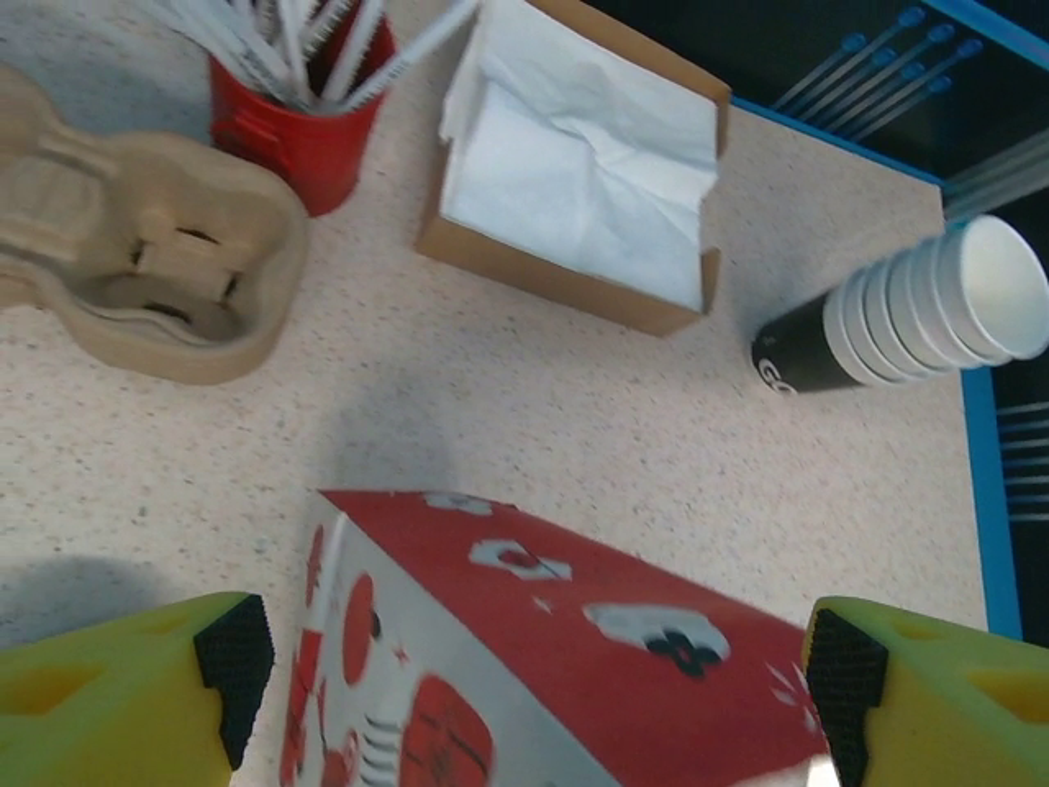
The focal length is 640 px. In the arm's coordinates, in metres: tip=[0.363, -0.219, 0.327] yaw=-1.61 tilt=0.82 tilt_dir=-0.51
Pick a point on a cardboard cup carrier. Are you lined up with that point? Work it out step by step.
Cardboard cup carrier: pixel (141, 246)
Spot straight below the gripper: (298, 563)
Error right in the image ≈ -0.095 m
Error up in the image ≈ 0.156 m
Image right, in the arm's axes = (cos(yaw), sin(yaw)) = (cos(-1.61), sin(-1.61)) = (-0.039, -0.999)
Image up, in the arm's axes = (-sin(yaw), cos(yaw)) = (0.999, -0.039)
Move = error right * image right + error up * image up = -0.095 * (-0.039, -0.999) + 0.156 * (0.999, -0.039) = (0.160, 0.089) m
Target = tip + move = (0.363, -0.219) + (0.160, 0.089) = (0.523, -0.130) m
Length of the move = sqrt(0.160^2 + 0.089^2) = 0.183 m
Lined up (within 0.02 m)? 0.183 >= 0.02, so no
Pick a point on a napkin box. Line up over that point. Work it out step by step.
Napkin box: pixel (576, 163)
Spot straight below the gripper: (298, 563)
Error right in the image ≈ 0.155 m
Error up in the image ≈ 0.270 m
Image right, in the arm's axes = (cos(yaw), sin(yaw)) = (cos(-1.61), sin(-1.61)) = (-0.039, -0.999)
Image up, in the arm's axes = (-sin(yaw), cos(yaw)) = (0.999, -0.039)
Move = error right * image right + error up * image up = 0.155 * (-0.039, -0.999) + 0.270 * (0.999, -0.039) = (0.264, -0.165) m
Target = tip + move = (0.363, -0.219) + (0.264, -0.165) = (0.627, -0.384) m
Length of the move = sqrt(0.264^2 + (-0.165)^2) = 0.311 m
Lined up before the move (within 0.02 m)? 0.311 >= 0.02, so no
